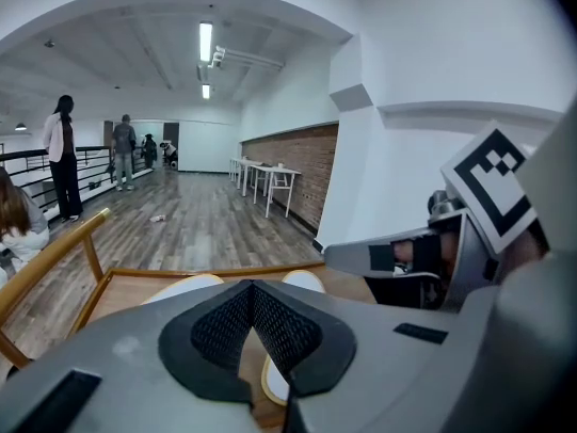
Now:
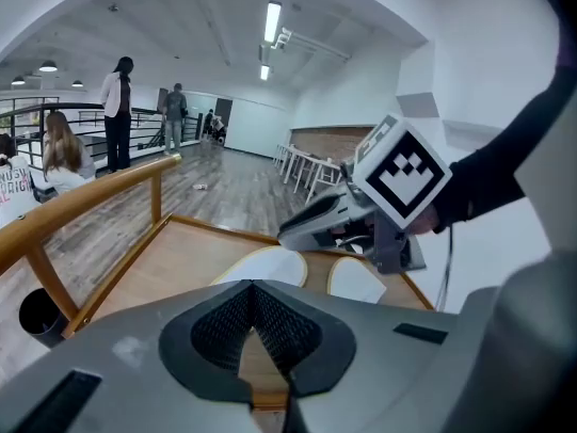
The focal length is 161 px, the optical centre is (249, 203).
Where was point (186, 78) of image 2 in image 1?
[130, 107]
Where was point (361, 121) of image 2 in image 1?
[302, 123]
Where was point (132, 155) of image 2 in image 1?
[84, 197]
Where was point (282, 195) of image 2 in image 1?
[242, 208]
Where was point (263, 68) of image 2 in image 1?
[204, 87]
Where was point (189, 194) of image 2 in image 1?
[147, 229]
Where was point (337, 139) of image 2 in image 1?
[284, 144]
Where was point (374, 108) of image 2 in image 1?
[312, 109]
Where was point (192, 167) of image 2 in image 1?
[147, 199]
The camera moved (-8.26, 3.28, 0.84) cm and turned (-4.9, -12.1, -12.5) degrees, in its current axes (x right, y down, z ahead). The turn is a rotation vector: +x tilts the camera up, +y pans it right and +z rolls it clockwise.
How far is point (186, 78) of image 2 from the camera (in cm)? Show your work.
Same point in image 1: (130, 107)
Lens distortion: too large to triangulate
Depth ≈ 452.7 cm
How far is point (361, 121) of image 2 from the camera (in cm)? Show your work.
Same point in image 1: (302, 123)
Lens distortion: too large to triangulate
Depth ≈ 180.5 cm
